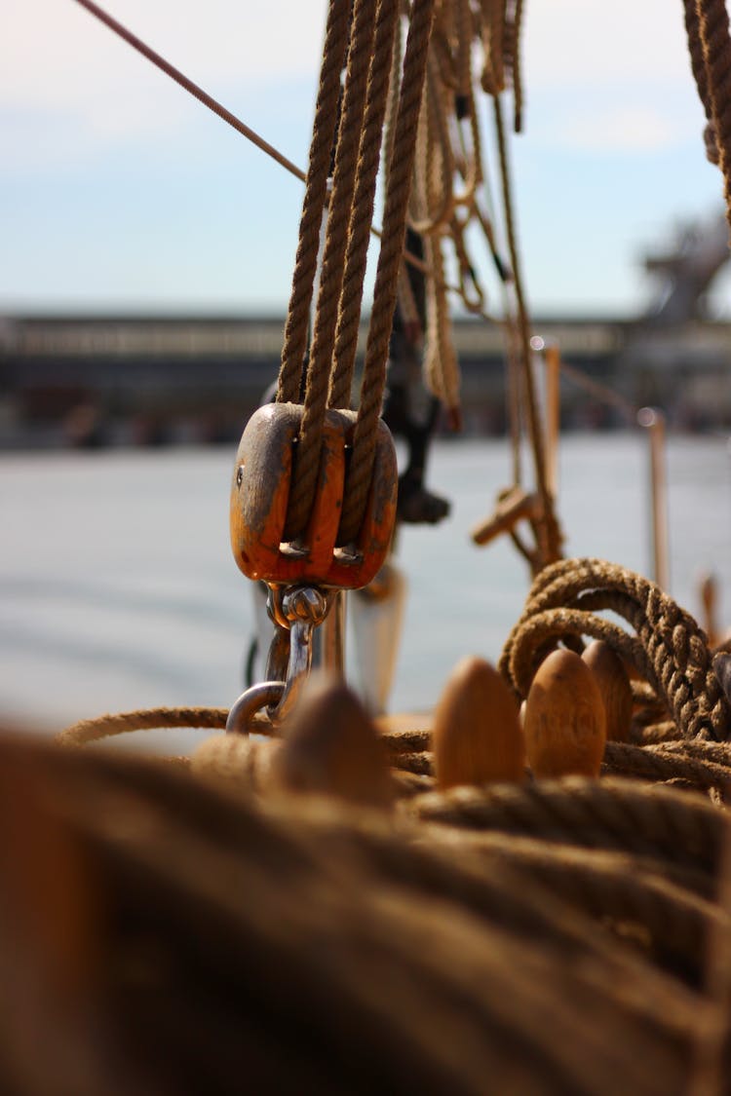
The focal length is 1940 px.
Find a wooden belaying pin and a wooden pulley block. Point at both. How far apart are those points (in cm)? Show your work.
Wooden belaying pin: pixel (477, 729), depth ≈ 139.5 cm
Wooden pulley block: pixel (327, 507), depth ≈ 178.1 cm
Difference across the image ≈ 20.4 cm
Depth difference = 178.1 - 139.5 = 38.6 cm
Distance = √(difference across the image² + depth difference²) = √(20.4² + 38.6²) = 43.7 cm
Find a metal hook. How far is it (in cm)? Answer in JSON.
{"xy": [283, 656], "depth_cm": 186.2}
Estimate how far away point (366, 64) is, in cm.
177.8
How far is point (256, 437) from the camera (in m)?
1.790
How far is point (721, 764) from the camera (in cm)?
173.3
